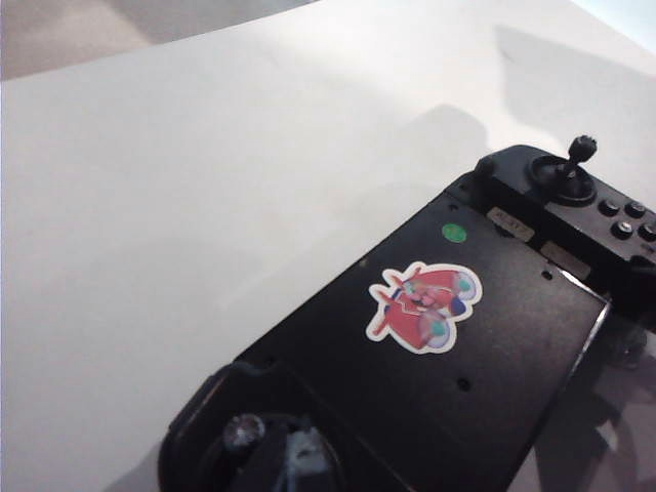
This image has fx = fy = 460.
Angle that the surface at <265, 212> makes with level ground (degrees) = 0 deg
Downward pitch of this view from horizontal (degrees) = 52 deg
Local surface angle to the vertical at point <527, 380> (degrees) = 87 deg
